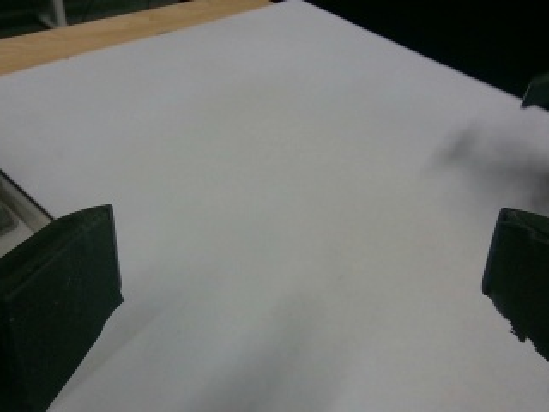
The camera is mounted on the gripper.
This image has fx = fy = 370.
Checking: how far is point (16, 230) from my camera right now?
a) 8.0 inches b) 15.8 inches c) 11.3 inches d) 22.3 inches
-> a) 8.0 inches
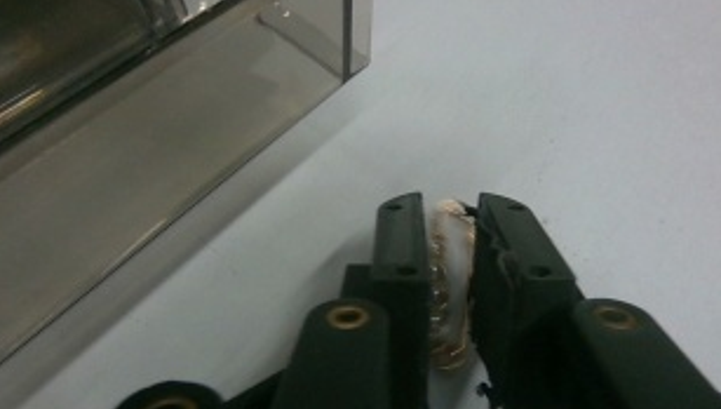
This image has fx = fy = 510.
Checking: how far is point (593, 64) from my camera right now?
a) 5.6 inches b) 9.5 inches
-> a) 5.6 inches
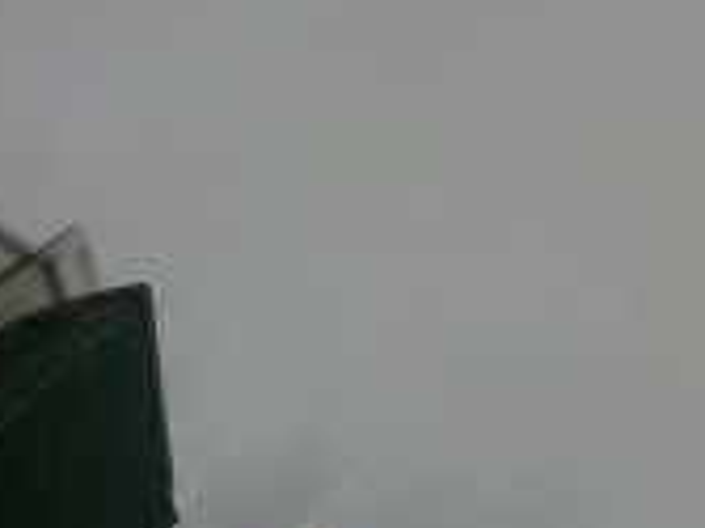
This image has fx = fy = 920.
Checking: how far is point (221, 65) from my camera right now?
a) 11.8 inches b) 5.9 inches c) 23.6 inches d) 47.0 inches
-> a) 11.8 inches
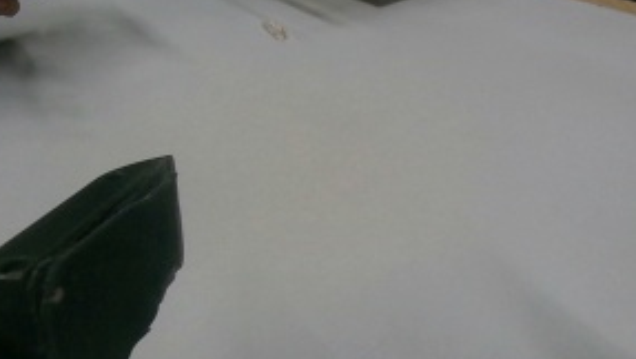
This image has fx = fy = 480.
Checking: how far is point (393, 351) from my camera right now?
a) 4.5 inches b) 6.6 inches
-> b) 6.6 inches
